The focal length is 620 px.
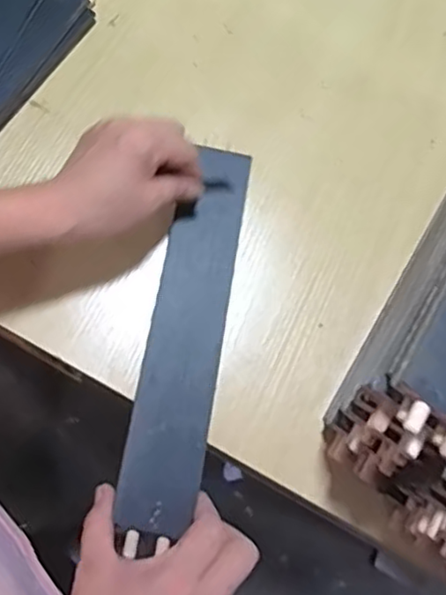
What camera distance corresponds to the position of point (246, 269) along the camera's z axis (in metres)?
0.51

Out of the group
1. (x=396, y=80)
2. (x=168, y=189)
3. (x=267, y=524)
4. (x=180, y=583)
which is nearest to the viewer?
(x=180, y=583)

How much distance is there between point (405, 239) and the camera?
1.742ft

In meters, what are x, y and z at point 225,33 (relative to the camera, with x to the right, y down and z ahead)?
(0.003, -0.251, 0.558)

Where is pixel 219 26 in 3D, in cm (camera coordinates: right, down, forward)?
(-0.2, -25.8, 55.9)

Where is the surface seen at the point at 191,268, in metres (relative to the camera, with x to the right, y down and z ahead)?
(-0.025, -0.024, 0.481)

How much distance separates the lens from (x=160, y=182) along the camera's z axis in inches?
17.15

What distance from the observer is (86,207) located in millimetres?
398

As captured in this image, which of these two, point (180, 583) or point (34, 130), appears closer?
point (180, 583)

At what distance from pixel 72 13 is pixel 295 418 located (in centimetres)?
38.6

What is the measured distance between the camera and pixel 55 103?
0.52 metres

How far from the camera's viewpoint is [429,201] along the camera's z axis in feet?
1.77

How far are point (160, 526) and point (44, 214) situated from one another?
219 millimetres

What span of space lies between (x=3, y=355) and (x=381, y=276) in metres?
0.98

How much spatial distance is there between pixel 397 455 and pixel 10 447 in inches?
40.86

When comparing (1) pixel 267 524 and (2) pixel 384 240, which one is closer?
(2) pixel 384 240

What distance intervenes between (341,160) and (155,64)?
0.619ft

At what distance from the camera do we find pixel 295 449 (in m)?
0.49

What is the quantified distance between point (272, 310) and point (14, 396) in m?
0.92

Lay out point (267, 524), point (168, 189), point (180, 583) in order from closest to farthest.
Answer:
point (180, 583) < point (168, 189) < point (267, 524)

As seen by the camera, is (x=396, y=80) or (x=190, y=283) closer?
(x=190, y=283)

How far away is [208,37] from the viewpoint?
1.825 ft

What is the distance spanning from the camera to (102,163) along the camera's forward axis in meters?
0.40
